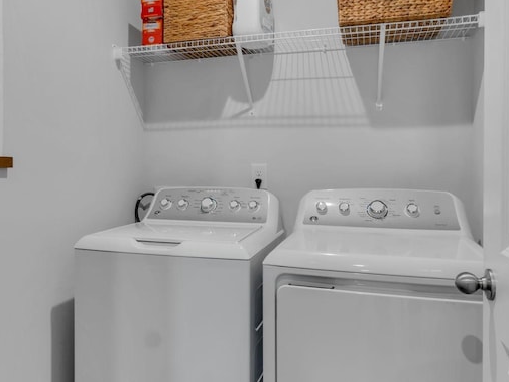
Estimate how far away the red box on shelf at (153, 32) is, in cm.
219.9
